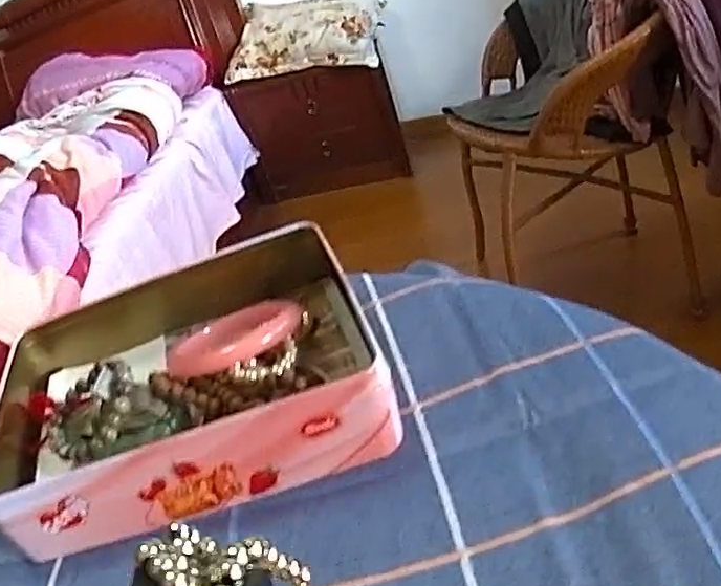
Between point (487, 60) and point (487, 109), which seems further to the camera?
point (487, 60)

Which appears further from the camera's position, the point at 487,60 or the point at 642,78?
the point at 487,60

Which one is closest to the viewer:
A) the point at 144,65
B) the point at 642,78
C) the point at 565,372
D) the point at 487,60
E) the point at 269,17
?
the point at 565,372

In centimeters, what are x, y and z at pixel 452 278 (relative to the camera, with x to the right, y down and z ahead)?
(5.5, -1.0, 38.6)

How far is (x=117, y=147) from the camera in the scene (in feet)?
4.491

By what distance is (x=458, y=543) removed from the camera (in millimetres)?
231

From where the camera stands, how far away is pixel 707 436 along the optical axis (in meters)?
0.238

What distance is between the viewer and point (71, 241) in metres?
0.958

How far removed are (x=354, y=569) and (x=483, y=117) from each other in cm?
116.6

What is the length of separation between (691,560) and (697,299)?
1221 mm

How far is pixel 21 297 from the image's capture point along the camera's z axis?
0.786m

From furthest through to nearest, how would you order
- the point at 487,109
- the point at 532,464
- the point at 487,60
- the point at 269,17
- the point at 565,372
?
the point at 269,17
the point at 487,60
the point at 487,109
the point at 565,372
the point at 532,464

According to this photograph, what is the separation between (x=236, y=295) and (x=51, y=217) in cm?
72.7

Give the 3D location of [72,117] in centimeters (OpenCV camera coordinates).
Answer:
(-77.5, -52.8, 165.1)

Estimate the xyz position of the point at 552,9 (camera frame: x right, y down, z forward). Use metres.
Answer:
(0.468, -0.651, 1.328)

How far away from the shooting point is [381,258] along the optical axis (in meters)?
1.766

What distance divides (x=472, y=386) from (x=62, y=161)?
1.099m

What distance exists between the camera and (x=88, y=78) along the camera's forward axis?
1.909 metres

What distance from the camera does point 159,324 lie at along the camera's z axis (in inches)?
15.32

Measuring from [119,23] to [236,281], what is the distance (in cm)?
210.1

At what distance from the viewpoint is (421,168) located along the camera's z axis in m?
2.252

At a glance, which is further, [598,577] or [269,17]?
[269,17]

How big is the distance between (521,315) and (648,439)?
108 mm
